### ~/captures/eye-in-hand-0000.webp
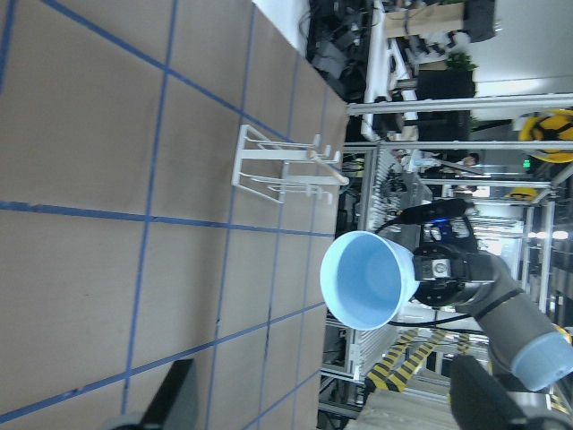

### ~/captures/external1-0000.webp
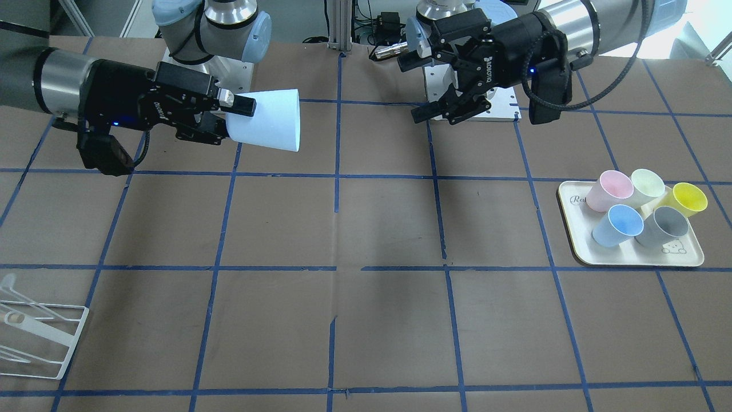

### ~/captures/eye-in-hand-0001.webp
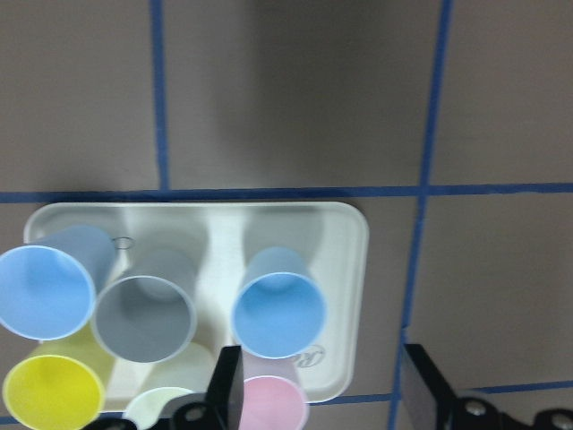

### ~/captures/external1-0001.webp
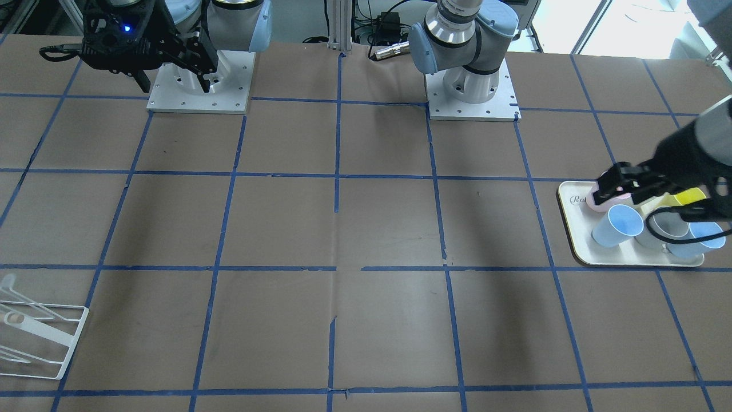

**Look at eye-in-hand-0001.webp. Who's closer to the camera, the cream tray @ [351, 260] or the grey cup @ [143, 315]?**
It looks like the grey cup is nearer.

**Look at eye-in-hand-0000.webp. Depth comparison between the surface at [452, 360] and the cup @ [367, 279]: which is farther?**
the cup @ [367, 279]

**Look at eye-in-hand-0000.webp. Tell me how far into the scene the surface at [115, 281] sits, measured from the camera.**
About 605 mm from the camera.

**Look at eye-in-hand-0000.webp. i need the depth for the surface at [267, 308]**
Somewhere near 1062 mm.

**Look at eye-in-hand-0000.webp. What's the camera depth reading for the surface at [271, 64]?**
The depth is 984 mm.

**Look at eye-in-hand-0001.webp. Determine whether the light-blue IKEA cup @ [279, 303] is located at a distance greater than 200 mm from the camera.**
Yes

